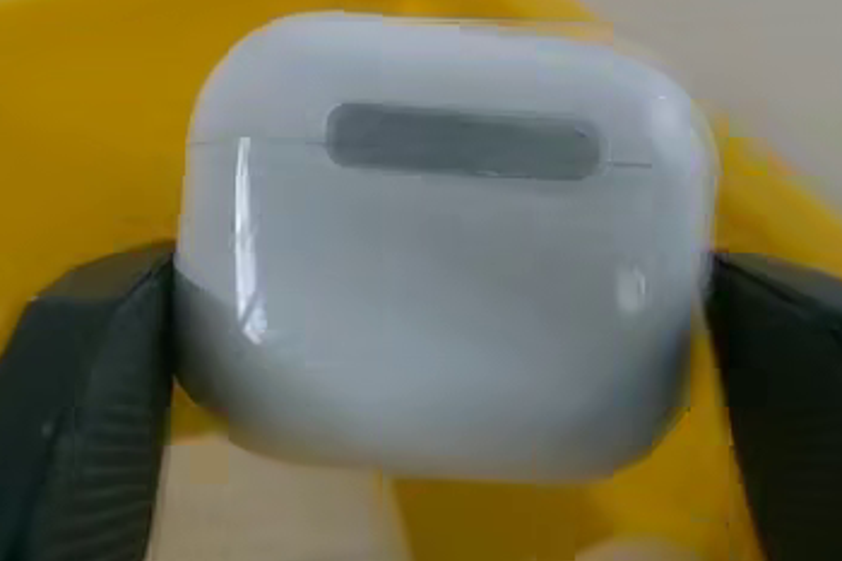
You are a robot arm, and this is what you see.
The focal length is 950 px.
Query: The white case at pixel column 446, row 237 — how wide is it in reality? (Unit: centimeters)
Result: Something like 5.2 centimeters.
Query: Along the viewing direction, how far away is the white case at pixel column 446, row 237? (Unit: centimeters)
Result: 8.9 centimeters from the camera.
